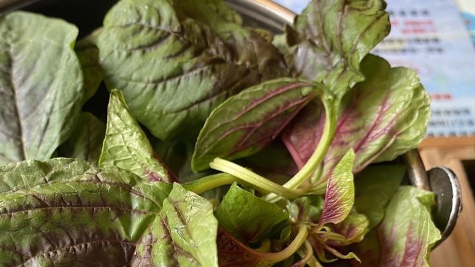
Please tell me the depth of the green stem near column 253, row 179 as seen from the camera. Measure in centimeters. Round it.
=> Relative to the camera, the green stem near column 253, row 179 sits at a depth of 29 centimetres.
